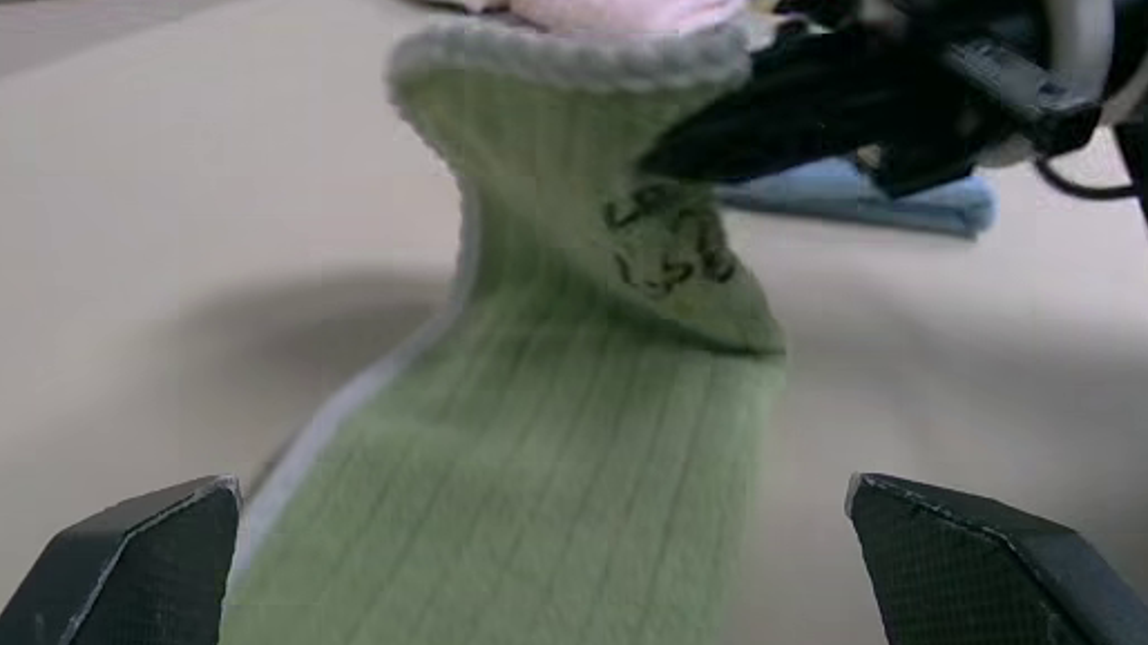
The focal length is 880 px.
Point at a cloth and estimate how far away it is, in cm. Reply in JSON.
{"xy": [510, 626], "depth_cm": 20.5}
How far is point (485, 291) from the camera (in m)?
0.315
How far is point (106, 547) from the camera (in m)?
0.072
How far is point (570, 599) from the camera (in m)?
0.213
